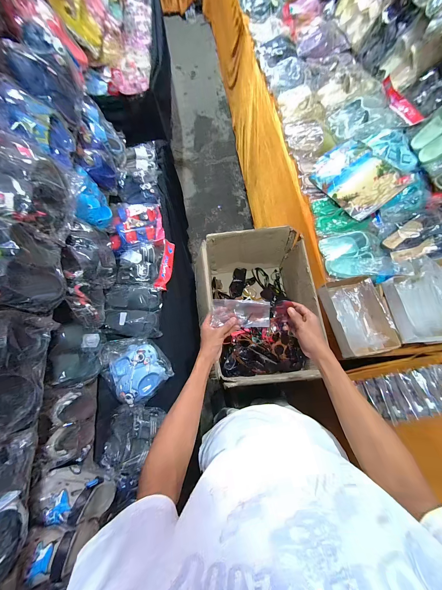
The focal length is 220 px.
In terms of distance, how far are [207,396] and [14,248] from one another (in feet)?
3.641

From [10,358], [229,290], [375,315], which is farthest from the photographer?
[229,290]

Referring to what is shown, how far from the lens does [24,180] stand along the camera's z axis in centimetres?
42.3

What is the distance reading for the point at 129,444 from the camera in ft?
1.964

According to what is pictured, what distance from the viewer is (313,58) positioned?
115.6 cm

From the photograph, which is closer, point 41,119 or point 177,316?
point 41,119

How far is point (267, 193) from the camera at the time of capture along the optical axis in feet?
4.160

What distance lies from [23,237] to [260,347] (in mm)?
740

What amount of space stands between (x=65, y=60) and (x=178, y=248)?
65.5 cm

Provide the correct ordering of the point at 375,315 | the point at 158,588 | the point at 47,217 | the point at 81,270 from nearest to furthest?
the point at 158,588, the point at 47,217, the point at 81,270, the point at 375,315

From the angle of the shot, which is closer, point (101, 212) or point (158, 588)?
point (158, 588)

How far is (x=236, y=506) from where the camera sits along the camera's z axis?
0.953ft

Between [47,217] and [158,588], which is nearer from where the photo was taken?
[158,588]

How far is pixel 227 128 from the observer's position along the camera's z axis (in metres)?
1.973

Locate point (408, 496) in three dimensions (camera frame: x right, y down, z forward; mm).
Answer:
(266, 286, 320)

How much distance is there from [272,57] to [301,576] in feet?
5.980

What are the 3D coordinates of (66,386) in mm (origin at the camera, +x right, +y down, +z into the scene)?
(-369, 219, 538)

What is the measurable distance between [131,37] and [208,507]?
6.450 ft

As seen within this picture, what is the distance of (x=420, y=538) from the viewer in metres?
0.206

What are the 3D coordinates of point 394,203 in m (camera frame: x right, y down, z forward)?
(0.642, -0.337, 0.830)

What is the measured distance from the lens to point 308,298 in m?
0.807

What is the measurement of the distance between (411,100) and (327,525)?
1405 millimetres

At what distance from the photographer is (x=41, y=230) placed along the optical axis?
0.461 metres
